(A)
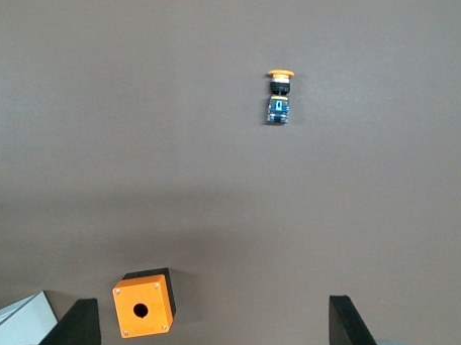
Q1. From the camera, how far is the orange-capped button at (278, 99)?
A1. 0.568 m

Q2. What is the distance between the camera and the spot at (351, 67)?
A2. 0.591 m

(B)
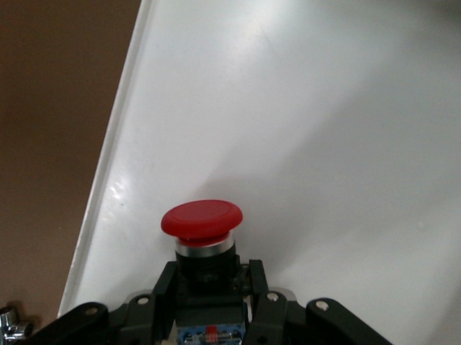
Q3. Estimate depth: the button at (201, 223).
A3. 0.126 m

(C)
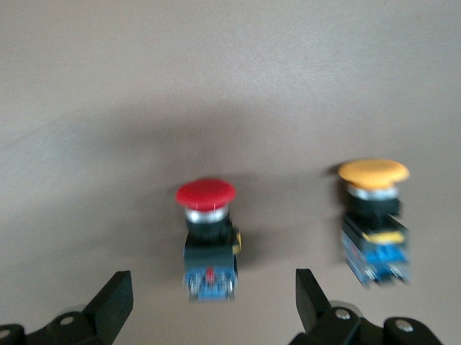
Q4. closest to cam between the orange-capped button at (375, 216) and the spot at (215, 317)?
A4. the orange-capped button at (375, 216)

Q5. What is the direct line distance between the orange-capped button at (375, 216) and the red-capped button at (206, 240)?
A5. 0.109 m

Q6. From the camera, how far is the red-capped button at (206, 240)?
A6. 0.185 m

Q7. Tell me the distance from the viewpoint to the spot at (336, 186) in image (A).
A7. 0.612 m

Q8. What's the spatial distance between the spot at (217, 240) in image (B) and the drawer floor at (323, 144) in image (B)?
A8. 0.083 m

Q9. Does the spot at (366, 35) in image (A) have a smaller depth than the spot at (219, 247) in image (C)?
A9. no

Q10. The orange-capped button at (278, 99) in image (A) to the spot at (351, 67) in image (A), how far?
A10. 0.130 m

